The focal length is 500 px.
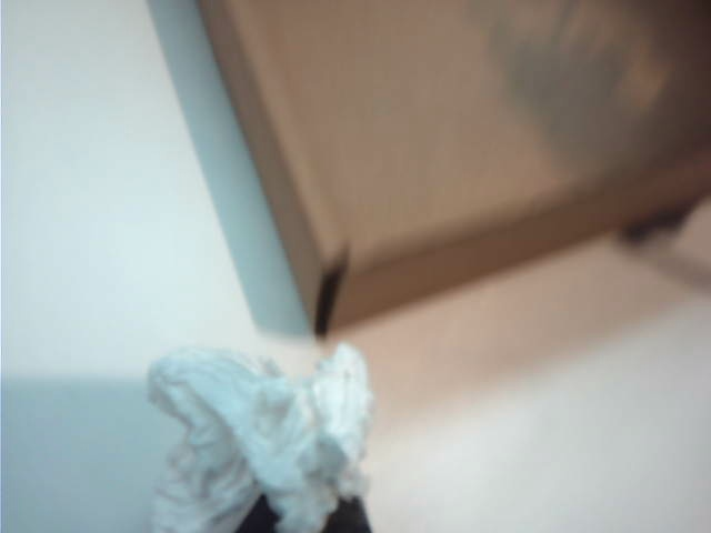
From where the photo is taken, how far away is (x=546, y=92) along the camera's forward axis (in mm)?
183

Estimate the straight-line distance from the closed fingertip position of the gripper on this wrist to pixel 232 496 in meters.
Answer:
0.022

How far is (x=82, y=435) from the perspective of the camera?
0.439 feet

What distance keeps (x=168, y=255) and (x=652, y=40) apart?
0.645 feet

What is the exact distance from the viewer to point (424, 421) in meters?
0.148

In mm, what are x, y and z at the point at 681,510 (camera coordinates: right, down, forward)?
(95, 73, 151)

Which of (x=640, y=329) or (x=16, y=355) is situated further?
(x=640, y=329)

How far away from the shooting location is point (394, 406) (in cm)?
14.7

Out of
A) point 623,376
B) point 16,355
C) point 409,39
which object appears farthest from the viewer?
point 409,39

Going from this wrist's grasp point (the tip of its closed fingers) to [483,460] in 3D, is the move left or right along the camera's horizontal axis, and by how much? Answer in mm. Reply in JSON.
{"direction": "right", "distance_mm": 44}

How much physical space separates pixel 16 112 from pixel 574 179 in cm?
18.1

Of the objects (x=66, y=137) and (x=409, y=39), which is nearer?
(x=66, y=137)

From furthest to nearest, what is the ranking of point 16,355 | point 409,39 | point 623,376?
point 409,39 → point 623,376 → point 16,355

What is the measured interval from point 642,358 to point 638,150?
0.243 feet

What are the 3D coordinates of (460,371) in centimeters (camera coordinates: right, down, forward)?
(2.9, 3.2, 15.3)

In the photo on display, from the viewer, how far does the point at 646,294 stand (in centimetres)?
17.0

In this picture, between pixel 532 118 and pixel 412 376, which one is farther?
pixel 532 118

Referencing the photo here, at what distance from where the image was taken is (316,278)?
10.3 cm

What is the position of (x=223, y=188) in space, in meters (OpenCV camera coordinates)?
(-0.044, -0.025, 0.158)

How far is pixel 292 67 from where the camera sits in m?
0.171

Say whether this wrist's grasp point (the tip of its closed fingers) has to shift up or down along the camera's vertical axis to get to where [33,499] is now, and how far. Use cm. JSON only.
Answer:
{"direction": "down", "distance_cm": 2.1}

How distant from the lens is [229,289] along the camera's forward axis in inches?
5.89

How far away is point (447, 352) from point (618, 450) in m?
0.059

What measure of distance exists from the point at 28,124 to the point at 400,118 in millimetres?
116

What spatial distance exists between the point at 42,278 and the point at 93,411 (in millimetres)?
41

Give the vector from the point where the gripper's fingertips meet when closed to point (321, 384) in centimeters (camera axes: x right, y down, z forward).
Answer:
(0.1, -1.5, 0.2)

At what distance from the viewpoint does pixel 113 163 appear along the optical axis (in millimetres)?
155
